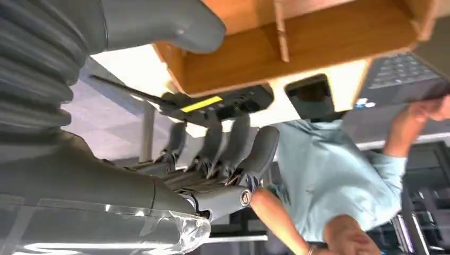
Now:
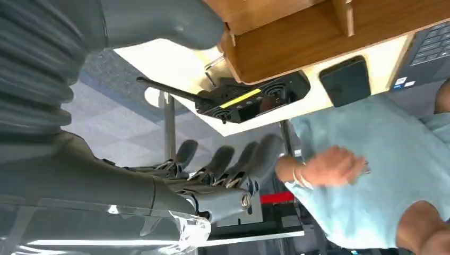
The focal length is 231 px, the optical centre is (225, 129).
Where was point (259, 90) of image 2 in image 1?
[220, 98]
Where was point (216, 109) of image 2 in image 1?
[179, 112]
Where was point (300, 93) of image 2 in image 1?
[262, 104]
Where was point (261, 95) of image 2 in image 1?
[222, 103]
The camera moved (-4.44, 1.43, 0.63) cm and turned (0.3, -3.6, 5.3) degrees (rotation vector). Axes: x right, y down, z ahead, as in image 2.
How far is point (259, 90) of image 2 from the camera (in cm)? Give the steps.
Match in image 1: (220, 98)
Lens distortion: small
Without the rotation = (220, 98) rotated by (-0.3, 3.6, -5.3) degrees = (232, 99)
Disparity in x = 232 − 259 = -27 px
Pixels from centre = 232 − 225 = 7 px
Depth = (focal length × move right − pixels from centre × move ahead) ÷ disparity = (231 × (-4.44) − 7 × 0.63) ÷ (-27) = (-1025.64 − 4.41) ÷ (-27) = -1030.05 ÷ (-27) = 38.1 cm
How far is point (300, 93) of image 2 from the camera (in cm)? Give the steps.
Match in image 1: (262, 104)
Lens distortion: small
Without the rotation = (262, 104) rotated by (-0.3, 3.6, -5.3) degrees = (275, 101)
Disparity in x = 275 − 300 = -25 px
Pixels from centre = 275 − 225 = 50 px
Depth = (focal length × move right − pixels from centre × move ahead) ÷ disparity = (231 × (-4.44) − 50 × 0.63) ÷ (-25) = (-1025.64 − 31.5) ÷ (-25) = -1057.14 ÷ (-25) = 42.3 cm
